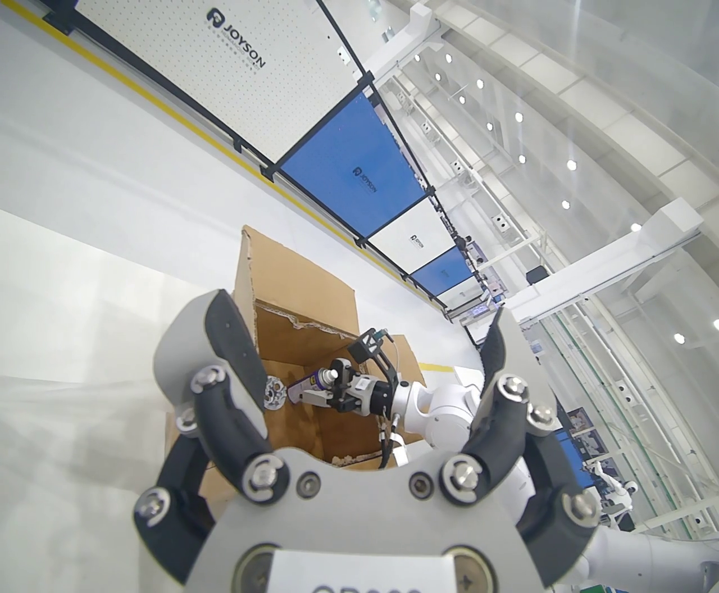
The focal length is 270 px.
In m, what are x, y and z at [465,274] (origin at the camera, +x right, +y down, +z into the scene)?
(1.777, -0.395, 4.610)

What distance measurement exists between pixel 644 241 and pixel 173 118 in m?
6.416

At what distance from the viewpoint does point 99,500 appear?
0.269m

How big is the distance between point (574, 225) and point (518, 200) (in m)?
1.365

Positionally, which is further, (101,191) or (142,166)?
(142,166)

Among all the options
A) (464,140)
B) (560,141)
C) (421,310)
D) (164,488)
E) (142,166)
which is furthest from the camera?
(464,140)

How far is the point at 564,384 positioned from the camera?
589.3 cm

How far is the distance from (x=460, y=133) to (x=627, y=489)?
785.6 centimetres

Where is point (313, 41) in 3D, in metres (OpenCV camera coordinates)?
(-0.323, -1.650, 1.638)

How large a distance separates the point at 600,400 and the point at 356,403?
7.554 metres

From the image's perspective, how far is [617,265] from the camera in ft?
14.382

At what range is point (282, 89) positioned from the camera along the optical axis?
5.929 ft

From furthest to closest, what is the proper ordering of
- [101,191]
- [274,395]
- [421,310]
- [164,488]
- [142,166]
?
[421,310] → [142,166] → [101,191] → [274,395] → [164,488]

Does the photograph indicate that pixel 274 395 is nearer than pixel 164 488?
No

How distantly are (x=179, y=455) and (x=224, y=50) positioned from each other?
2270 mm

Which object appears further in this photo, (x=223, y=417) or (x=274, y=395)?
(x=274, y=395)

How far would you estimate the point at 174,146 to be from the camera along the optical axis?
5.091 ft

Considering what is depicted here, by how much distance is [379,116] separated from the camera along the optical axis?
7.163 ft

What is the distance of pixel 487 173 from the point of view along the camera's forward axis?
269.24 inches

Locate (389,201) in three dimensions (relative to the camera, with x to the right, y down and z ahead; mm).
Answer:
(297, -1054, 2952)

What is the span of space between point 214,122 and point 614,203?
6.580 m

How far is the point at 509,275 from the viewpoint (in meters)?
6.232

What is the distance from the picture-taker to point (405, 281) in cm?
426.7
